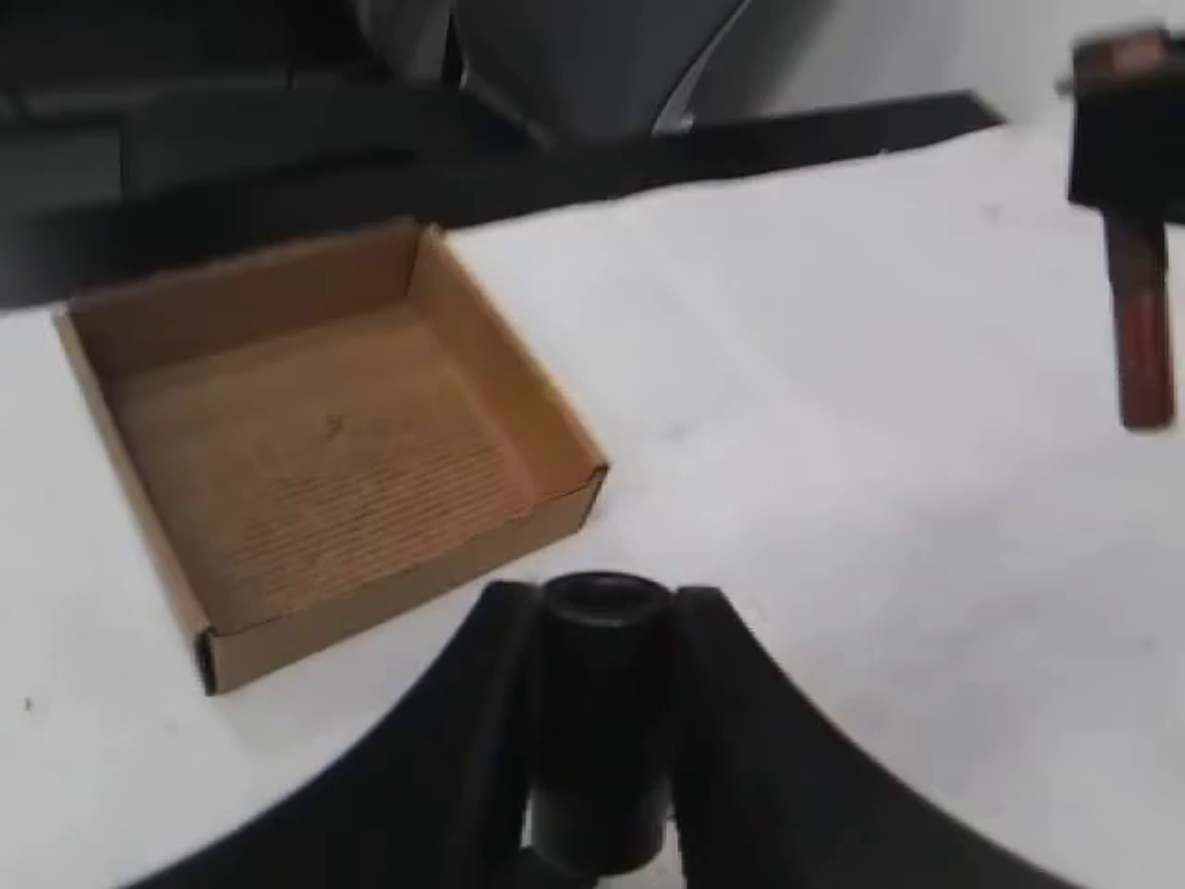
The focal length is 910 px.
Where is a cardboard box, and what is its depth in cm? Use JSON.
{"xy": [399, 593], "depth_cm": 32.8}
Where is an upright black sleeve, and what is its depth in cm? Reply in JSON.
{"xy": [597, 732], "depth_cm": 10.7}
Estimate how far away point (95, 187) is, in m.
1.59
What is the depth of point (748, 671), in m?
0.09
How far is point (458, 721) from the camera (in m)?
0.08
